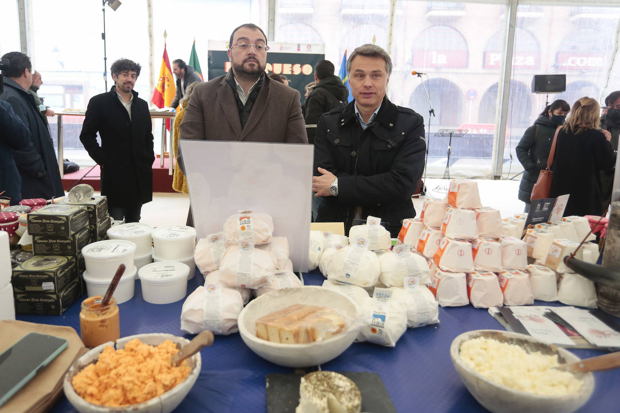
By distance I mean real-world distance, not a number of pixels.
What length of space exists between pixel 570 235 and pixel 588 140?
2303 mm

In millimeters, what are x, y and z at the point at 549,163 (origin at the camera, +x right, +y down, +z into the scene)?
(2296, -409, 3699)

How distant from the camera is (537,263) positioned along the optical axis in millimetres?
1440

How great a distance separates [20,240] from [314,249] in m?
0.98

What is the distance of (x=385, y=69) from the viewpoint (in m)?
1.95

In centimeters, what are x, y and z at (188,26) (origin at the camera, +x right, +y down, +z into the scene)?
(-244, -361, 773)

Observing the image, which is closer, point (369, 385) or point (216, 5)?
point (369, 385)

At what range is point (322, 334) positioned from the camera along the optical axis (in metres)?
0.85

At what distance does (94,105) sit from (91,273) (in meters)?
2.68

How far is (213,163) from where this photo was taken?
1214 mm

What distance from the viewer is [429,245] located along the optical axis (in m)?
1.42

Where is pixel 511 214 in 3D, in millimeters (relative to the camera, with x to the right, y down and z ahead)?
(2828, 117, 5426)

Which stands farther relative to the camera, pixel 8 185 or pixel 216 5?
pixel 216 5

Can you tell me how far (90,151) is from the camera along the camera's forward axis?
11.2ft

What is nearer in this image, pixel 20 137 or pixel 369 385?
pixel 369 385

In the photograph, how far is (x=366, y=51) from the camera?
6.32ft

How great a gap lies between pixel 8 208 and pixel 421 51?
26.8 ft

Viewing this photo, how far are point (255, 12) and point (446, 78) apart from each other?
423cm

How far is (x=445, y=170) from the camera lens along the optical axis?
8688 millimetres

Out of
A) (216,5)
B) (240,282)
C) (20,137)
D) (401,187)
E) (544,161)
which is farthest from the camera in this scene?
(216,5)

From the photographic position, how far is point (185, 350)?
0.77 m

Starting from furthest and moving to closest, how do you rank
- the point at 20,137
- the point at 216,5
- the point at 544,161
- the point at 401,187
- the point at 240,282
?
the point at 216,5, the point at 544,161, the point at 20,137, the point at 401,187, the point at 240,282

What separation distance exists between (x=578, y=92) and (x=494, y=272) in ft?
29.7
